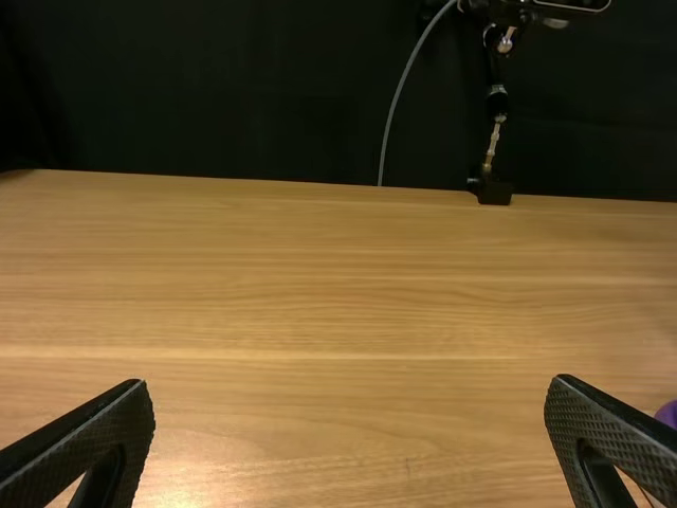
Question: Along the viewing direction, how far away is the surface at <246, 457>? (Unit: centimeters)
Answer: ~23.3 centimeters

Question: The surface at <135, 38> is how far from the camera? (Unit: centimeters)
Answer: ~57.1 centimeters

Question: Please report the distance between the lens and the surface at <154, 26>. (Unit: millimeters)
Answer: ~565 millimeters

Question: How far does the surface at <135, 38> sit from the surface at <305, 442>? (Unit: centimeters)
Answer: ~58.8 centimeters

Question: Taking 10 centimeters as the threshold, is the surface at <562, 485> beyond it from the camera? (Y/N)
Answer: Y

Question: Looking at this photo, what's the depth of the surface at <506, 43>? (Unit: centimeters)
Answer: ~48.6 centimeters

